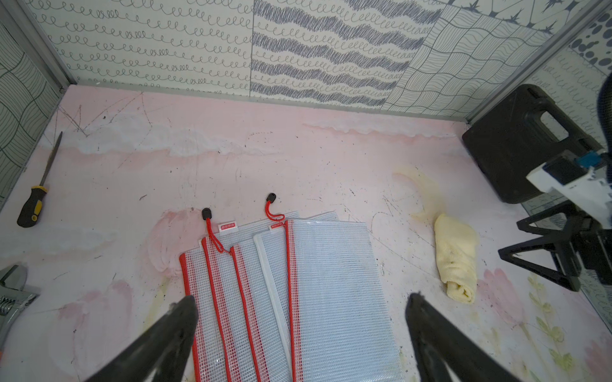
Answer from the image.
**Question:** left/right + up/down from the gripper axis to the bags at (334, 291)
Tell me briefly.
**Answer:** Shift 5.4 cm to the right and 22.6 cm down.

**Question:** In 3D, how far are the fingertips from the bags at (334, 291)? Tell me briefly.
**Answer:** Close to 29.8 cm.

